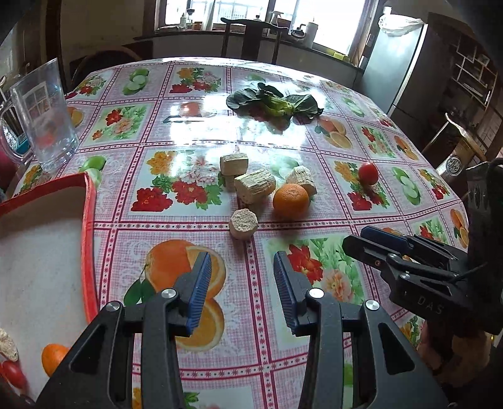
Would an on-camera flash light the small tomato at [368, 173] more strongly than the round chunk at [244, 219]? no
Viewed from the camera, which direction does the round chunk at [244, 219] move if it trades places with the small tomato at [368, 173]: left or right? right
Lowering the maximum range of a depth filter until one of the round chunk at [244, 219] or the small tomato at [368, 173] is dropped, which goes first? the small tomato
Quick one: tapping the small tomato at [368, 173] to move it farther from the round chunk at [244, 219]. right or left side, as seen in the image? left
